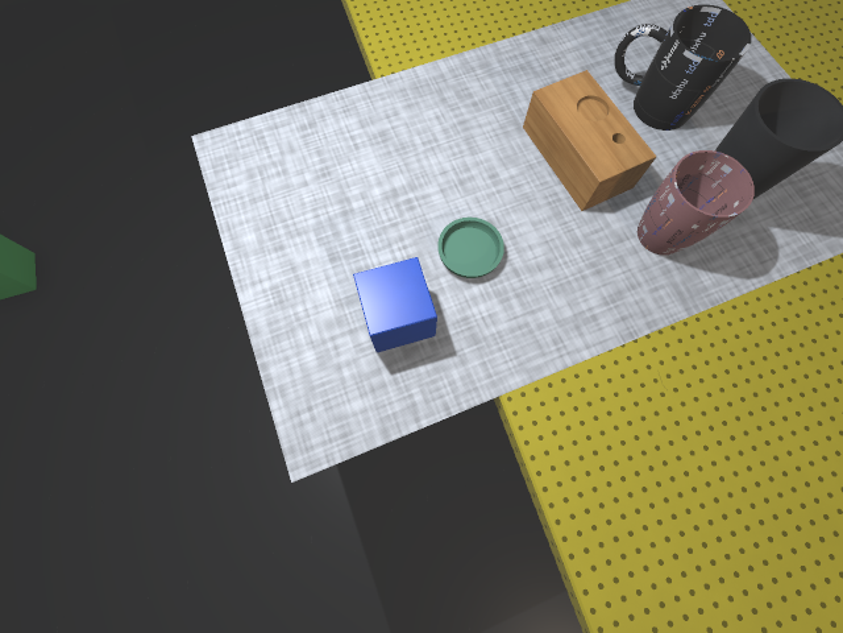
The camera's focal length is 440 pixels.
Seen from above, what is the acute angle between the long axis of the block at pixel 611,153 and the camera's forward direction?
26 degrees
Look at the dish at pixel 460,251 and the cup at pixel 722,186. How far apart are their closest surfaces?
13.2 cm
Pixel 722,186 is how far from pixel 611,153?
9.7 cm
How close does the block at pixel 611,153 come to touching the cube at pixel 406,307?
18.3 cm
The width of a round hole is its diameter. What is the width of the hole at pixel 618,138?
1.3 cm
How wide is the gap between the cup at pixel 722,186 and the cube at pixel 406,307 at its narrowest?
21.3 cm
